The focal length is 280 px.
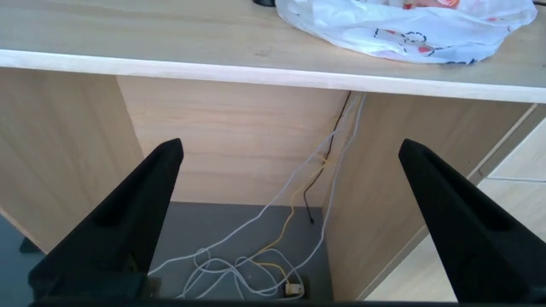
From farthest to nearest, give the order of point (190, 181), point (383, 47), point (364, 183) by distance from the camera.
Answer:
point (190, 181)
point (364, 183)
point (383, 47)

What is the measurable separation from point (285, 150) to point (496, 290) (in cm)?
96.8

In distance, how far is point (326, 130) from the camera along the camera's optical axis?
0.975m

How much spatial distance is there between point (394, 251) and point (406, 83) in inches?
18.80

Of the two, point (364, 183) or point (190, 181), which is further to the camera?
point (190, 181)

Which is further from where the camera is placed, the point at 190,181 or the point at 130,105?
the point at 190,181

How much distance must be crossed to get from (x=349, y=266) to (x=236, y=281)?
0.423m

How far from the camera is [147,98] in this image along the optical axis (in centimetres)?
88.1

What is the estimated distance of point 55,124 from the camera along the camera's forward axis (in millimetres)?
610

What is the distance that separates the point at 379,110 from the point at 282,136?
348 mm

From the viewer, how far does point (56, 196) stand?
63.2 centimetres

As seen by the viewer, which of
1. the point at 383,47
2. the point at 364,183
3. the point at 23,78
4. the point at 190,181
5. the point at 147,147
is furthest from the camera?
the point at 190,181

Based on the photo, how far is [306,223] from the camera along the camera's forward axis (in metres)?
1.227

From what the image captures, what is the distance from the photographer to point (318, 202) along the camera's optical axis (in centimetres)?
125.3

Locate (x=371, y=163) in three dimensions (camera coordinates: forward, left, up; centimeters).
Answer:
(78.6, -27.0, -1.1)

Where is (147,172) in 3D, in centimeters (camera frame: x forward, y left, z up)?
(10.4, 4.6, -0.5)

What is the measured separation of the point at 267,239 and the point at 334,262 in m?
0.280

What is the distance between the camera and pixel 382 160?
72.3 centimetres

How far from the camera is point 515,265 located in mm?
73

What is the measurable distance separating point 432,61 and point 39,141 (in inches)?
27.55

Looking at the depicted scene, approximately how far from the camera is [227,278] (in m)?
1.071

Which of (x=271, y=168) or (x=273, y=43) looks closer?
(x=273, y=43)

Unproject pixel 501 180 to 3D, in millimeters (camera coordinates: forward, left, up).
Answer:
(422, -337, -31)
